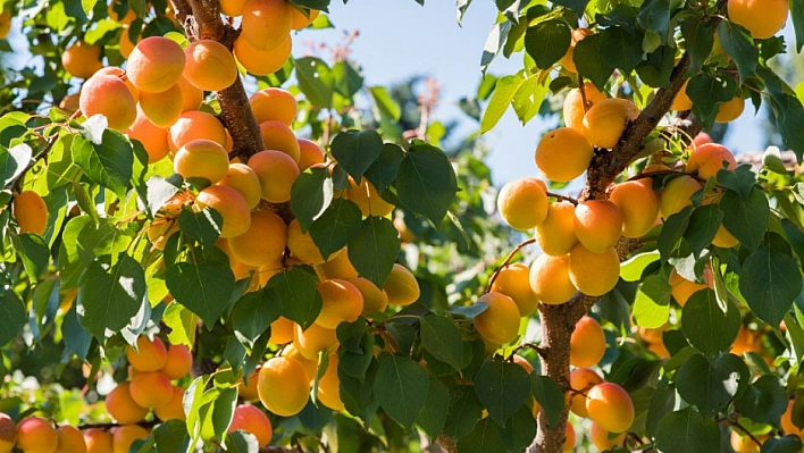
I need the width of the green leaf seen at (110, 295).
[A] 0.14 m [B] 0.06 m
-> [B]
the red-blushed apricot seen at (156, 64) how wide
[A] 0.04 m [B] 0.02 m [C] 0.03 m
-> [A]
Please determine how far apart the green leaf seen at (110, 295) and the red-blushed apricot seen at (156, 64) are.
[A] 0.19 m [B] 0.31 m
-> [A]
What depth would a depth sensor at the camera report for the red-blushed apricot seen at (156, 64)?
[A] 0.33 m [B] 1.24 m [C] 0.64 m
-> [B]
What depth would a depth sensor at the camera report for the green leaf seen at (110, 295)?
[A] 1.20 m [B] 2.18 m
-> [A]
